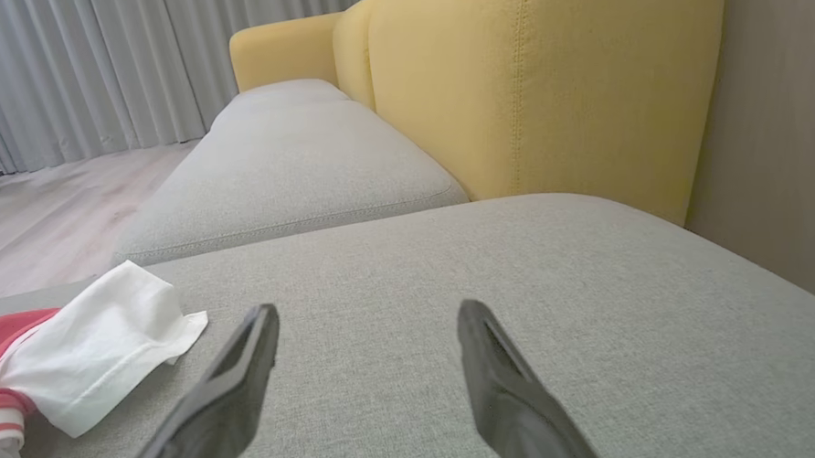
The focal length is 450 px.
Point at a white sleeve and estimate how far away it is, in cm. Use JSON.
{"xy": [119, 332], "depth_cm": 27.4}
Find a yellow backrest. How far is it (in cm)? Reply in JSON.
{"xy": [541, 44], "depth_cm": 53.8}
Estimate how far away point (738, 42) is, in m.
0.547
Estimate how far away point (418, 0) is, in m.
0.894
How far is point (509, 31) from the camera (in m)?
0.553
